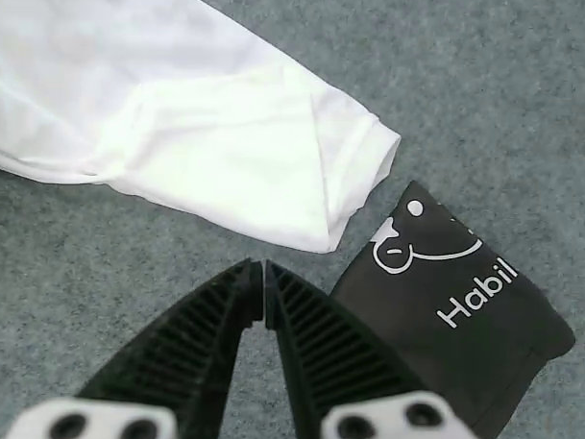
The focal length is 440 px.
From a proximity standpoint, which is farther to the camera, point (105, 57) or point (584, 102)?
point (584, 102)

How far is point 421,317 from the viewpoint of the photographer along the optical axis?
0.310 metres

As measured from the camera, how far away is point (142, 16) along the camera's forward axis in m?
0.266

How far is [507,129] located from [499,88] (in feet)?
0.101

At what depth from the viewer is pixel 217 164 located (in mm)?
284

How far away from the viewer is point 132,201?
27.5cm

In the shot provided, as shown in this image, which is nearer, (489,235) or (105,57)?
(105,57)

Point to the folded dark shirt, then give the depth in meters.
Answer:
(459, 346), 0.318 meters

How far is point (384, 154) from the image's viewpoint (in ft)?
0.963

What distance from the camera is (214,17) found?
0.904ft

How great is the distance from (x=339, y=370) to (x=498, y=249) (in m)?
0.290

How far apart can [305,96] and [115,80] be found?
0.120 m

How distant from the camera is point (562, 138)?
0.343m

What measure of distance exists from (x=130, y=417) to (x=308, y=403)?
0.105 ft

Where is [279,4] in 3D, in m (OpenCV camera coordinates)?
(-0.009, -0.140, 0.284)

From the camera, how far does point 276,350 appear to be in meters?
0.304

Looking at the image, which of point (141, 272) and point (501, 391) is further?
point (501, 391)

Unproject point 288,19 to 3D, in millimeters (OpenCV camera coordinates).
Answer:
(-3, -131, 286)
